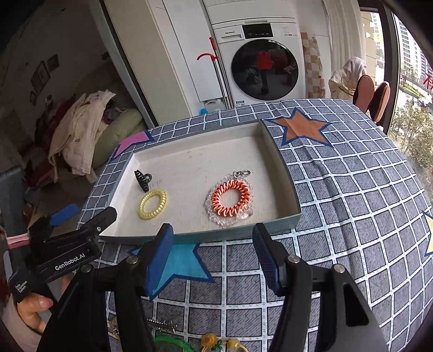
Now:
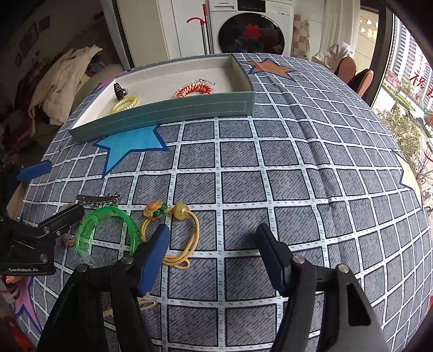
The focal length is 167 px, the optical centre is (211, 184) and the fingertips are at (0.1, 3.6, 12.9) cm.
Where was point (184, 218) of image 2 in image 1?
[236, 348]
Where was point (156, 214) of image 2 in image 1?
[214, 348]
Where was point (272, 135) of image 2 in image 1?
[316, 256]
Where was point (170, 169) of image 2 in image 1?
[220, 305]
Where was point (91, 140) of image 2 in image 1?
[125, 245]
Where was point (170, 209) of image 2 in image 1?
[225, 340]
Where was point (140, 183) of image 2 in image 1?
[192, 316]
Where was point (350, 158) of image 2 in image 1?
[383, 257]
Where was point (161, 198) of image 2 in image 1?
[215, 330]
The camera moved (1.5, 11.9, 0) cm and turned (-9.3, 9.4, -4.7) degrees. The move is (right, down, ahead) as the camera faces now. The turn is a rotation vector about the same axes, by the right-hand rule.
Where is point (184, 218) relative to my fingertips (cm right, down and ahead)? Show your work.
Same point in image 1: (236, 348)
Lens distortion: too large to triangulate
Depth by eye ≈ 13.1 cm
Right of the camera = (x - centre x) * depth / focal length = (184 - 211) * 13.1 / 167 = -2.1 cm
Down from the camera = (y - centre y) * depth / focal length = (218 - 184) * 13.1 / 167 = 2.7 cm
Offset = (right, down, depth) - fingertips = (-2.1, 2.7, 13.1) - (0.1, 3.6, 12.9) = (-2.2, -0.9, 0.2) cm
Would the fingertips close on that exact spot? maybe
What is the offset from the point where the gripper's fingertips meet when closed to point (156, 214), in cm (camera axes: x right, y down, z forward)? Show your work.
Same point in image 1: (214, 348)
Lens distortion: too large to triangulate
Depth by eye ≈ 12.6 cm
Right of the camera ≈ -4.4 cm
Down from the camera ≈ 2.4 cm
Offset = (right, down, depth) - fingertips = (-4.4, 2.4, 12.6) - (0.1, 3.6, 12.9) = (-4.5, -1.2, -0.3) cm
Would the fingertips close on that exact spot? maybe
